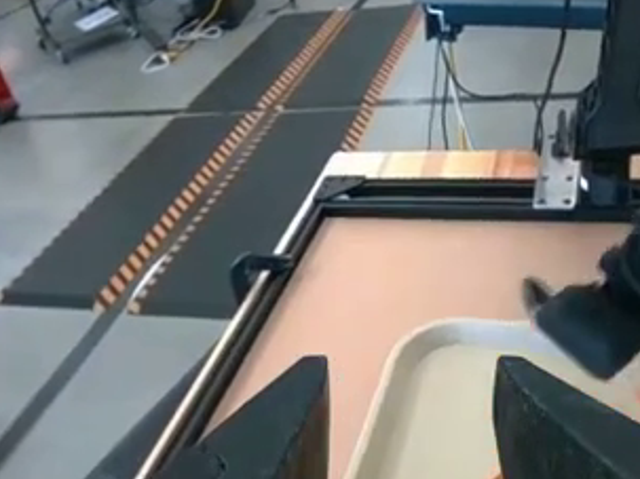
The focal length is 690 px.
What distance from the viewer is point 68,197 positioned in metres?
3.35

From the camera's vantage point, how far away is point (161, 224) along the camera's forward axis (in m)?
2.95

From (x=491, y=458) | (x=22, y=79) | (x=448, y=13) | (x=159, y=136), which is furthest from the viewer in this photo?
(x=22, y=79)

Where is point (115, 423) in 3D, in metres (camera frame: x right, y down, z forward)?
(-0.610, 0.550, 2.045)

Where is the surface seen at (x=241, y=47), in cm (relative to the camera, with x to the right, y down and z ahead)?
(-52.7, -130.5, 473.7)

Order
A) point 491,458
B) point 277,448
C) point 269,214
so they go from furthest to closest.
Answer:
point 269,214 > point 491,458 > point 277,448

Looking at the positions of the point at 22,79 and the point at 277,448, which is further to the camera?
the point at 22,79

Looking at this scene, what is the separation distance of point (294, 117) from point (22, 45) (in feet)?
10.98

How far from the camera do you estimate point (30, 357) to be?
240.1 centimetres

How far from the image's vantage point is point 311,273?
34.02 inches

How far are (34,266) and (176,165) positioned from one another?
0.85 m

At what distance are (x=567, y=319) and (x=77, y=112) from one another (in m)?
4.29

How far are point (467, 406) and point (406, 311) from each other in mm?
167

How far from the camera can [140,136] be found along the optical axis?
3.79 meters

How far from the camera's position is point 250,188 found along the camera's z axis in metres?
3.05

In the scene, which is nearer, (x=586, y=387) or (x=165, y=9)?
(x=586, y=387)

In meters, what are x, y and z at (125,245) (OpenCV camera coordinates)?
(-0.803, 0.030, 2.877)

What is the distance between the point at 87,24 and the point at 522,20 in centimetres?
504.9

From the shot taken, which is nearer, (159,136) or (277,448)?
(277,448)

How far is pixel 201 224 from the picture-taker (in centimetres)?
287.9

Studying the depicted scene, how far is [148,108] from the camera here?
4.13m

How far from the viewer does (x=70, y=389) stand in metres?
2.22

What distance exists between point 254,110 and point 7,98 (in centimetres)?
176.4
